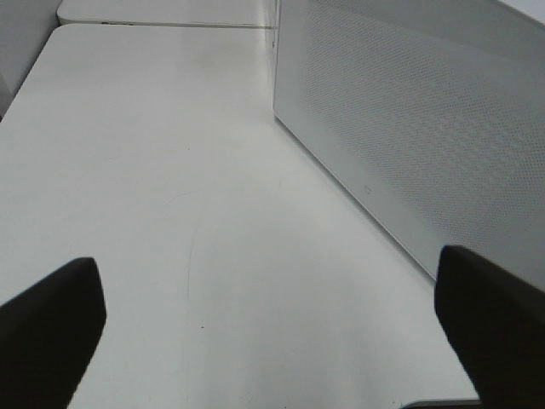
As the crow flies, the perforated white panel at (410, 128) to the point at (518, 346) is 28.4 cm.
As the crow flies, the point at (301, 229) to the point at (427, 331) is 14.9 cm.
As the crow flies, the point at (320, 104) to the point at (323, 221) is 12.5 cm.
